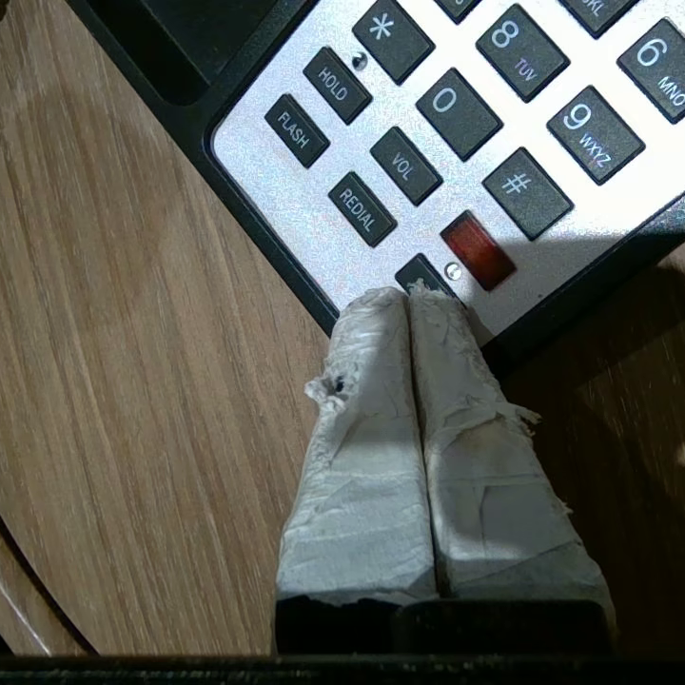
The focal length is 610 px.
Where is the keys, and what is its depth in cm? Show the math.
Pixel: (463, 105)
Edge pixels: (433, 85), (483, 143)
Span in pixels = √((483 − 433)² + (143 − 85)²) = 77 px
True span ≈ 1.5 cm
Distance = focal length × true span / span in pixels = 610 × 1.5 / 77 = 11.9 cm
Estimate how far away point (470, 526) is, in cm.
7.7
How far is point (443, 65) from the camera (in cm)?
11.6
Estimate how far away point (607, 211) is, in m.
0.110
